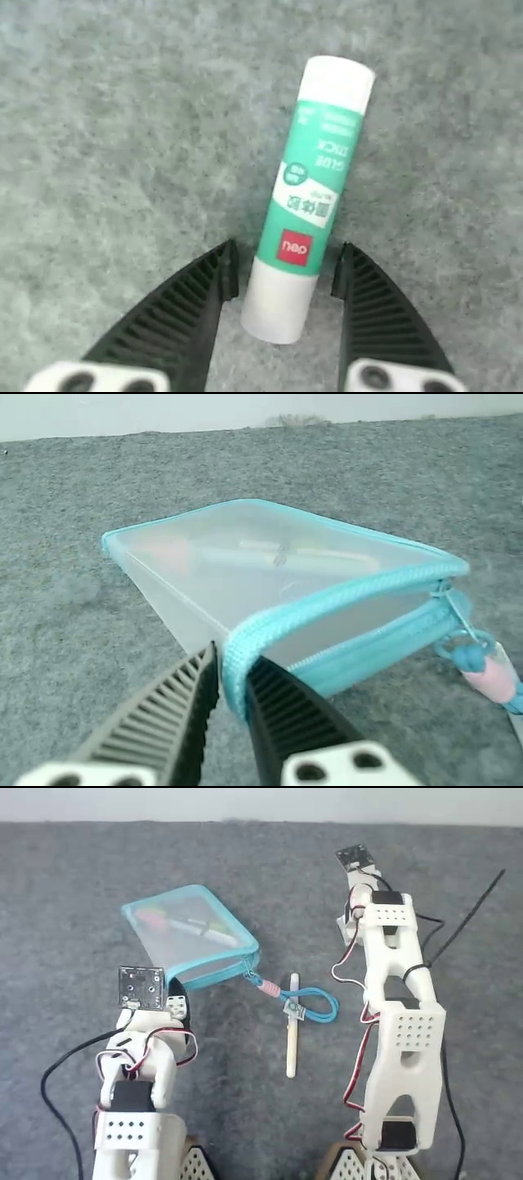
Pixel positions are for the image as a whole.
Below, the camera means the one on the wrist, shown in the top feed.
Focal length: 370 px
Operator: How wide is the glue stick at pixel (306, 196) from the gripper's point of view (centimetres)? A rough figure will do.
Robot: I'd say 2 centimetres.
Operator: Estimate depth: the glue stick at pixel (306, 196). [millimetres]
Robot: 106 millimetres or so.
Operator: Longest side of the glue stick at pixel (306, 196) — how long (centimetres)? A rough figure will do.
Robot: Maybe 9 centimetres.
